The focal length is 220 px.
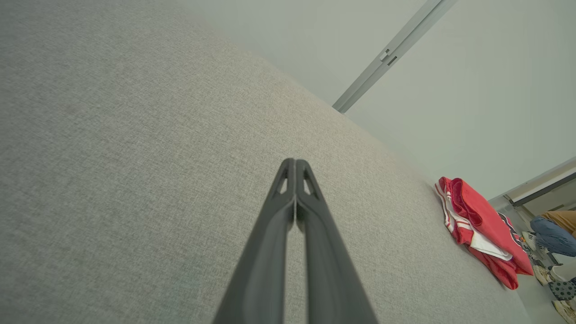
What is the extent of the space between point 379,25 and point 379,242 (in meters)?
0.612

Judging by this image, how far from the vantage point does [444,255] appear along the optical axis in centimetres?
33.0

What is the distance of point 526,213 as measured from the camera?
2924mm

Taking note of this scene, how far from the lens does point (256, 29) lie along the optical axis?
2.137 ft

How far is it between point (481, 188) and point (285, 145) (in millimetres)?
1187

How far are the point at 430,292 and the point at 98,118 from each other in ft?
1.290

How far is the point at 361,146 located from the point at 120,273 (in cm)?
37.4

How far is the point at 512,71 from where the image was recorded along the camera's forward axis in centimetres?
66.9

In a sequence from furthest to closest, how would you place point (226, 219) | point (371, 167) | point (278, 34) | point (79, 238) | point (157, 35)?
point (278, 34) > point (371, 167) > point (157, 35) > point (226, 219) > point (79, 238)

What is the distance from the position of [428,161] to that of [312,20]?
73.5 cm

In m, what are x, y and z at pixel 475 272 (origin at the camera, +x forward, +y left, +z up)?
(0.365, -0.331, -0.207)

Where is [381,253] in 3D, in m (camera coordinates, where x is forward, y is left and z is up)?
(0.252, -0.110, -0.116)

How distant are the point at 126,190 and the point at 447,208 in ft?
1.746

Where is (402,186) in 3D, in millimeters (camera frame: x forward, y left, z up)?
(393, -210, -59)

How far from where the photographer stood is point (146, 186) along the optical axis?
0.529 ft

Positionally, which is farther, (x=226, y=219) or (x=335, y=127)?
(x=335, y=127)

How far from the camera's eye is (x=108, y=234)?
0.135 m

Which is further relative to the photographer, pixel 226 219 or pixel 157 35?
pixel 157 35

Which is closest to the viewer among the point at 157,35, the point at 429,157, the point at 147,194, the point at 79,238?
the point at 79,238

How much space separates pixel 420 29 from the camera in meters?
0.621

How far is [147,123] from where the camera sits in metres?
0.189

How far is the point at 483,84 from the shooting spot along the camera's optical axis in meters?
0.705

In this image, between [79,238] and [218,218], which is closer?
[79,238]
